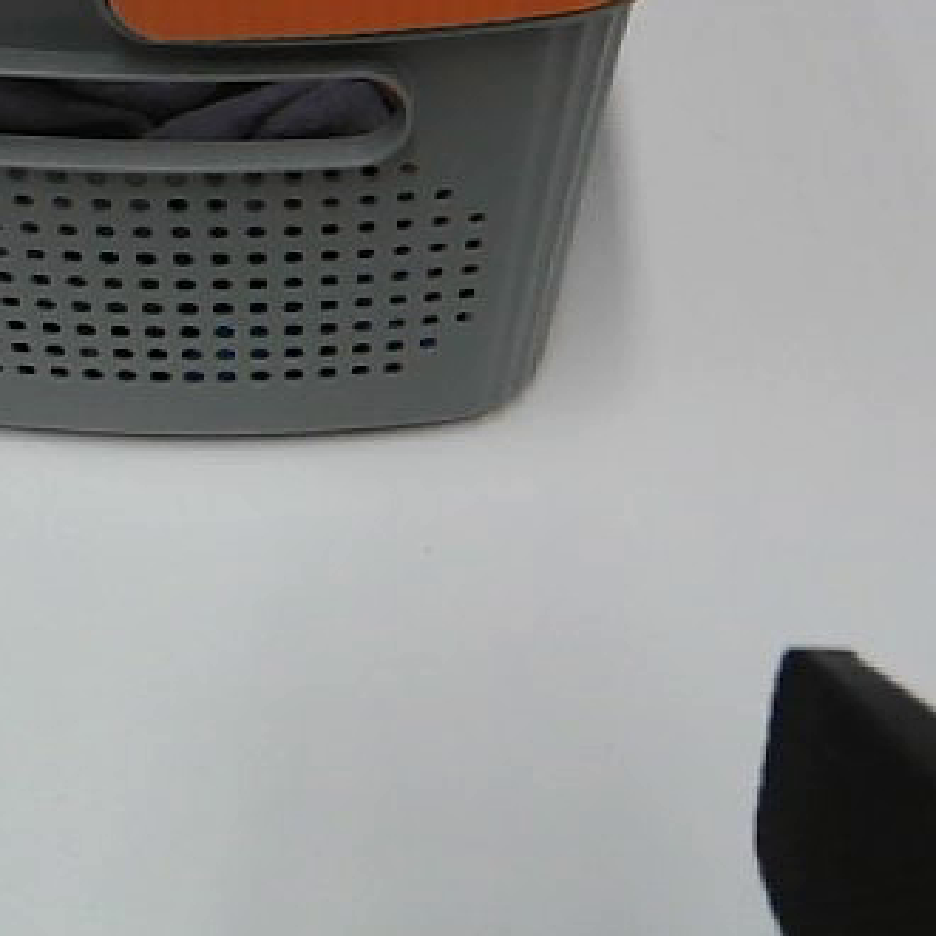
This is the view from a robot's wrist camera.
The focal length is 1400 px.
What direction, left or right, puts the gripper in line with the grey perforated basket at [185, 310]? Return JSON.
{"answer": "left"}
